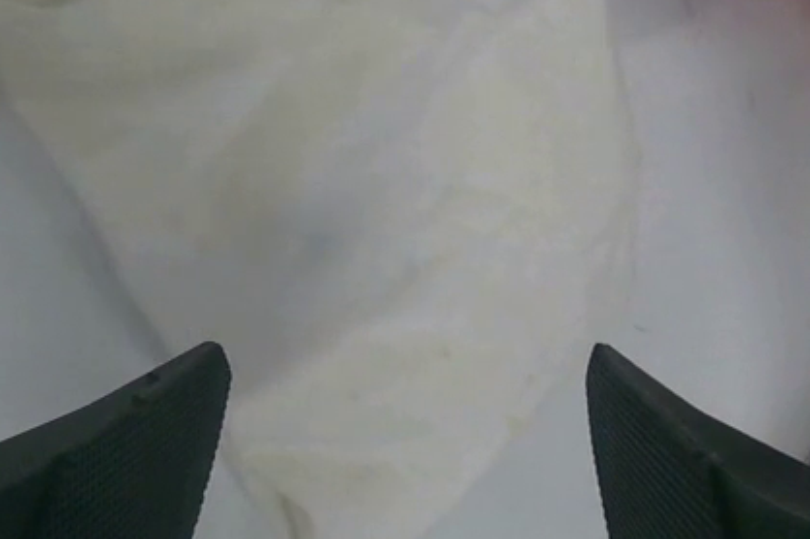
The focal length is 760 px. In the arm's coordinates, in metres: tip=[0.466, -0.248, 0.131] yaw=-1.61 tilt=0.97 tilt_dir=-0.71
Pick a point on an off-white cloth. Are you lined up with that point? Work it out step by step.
Off-white cloth: pixel (297, 31)
Where the gripper would land if lowered vertically: (162, 275)
Offset right in the image ≈ 0.048 m
Offset up in the image ≈ 0.076 m
Image right, in the arm's axes = (cos(yaw), sin(yaw)) = (cos(-1.61), sin(-1.61)) = (-0.039, -0.999)
Image up, in the arm's axes = (-sin(yaw), cos(yaw)) = (0.999, -0.039)
Move = offset right × image right + offset up × image up = 0.048 × (-0.039, -0.999) + 0.076 × (0.999, -0.039) = (0.074, -0.051) m
Target = tip + move = (0.466, -0.248) + (0.074, -0.051) = (0.540, -0.299) m
Length of the move = √(0.074² + (-0.051)²) = 0.090 m
Lined up (within 0.02 m)? 0.090 ≥ 0.02, so no
